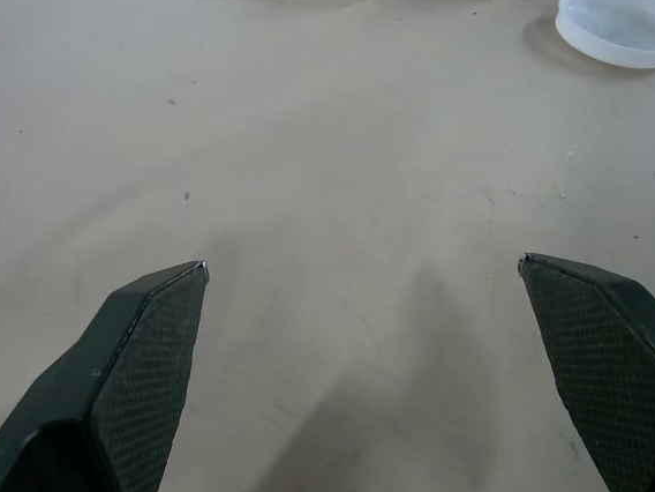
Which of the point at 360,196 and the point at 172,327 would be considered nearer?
the point at 172,327

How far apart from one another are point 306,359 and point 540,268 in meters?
0.063

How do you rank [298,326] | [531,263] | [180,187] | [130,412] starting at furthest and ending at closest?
1. [180,187]
2. [298,326]
3. [531,263]
4. [130,412]

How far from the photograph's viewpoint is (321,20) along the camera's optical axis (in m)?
0.250

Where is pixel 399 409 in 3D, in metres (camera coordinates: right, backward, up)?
(0.018, -0.113, -0.041)

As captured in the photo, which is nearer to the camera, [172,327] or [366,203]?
[172,327]

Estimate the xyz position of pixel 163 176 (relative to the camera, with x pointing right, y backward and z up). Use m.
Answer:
(-0.062, -0.171, 0.026)

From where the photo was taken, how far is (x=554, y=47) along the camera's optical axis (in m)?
0.224

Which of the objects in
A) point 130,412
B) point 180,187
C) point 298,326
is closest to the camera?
point 130,412

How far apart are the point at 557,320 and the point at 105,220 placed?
0.142 meters

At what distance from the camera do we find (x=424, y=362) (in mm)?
121

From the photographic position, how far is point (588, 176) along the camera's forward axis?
6.43 inches

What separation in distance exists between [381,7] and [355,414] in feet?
0.764

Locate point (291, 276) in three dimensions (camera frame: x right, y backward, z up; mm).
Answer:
(-11, -140, -9)

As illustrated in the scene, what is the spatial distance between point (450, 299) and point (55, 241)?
0.423ft

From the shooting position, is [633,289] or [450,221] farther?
[450,221]

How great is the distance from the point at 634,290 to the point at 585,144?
0.414ft

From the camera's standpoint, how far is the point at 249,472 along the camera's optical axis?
0.339ft

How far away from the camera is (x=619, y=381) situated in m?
0.067

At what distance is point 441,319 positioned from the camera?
0.128 m

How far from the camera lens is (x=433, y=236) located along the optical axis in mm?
148

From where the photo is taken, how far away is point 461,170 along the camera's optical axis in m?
0.168
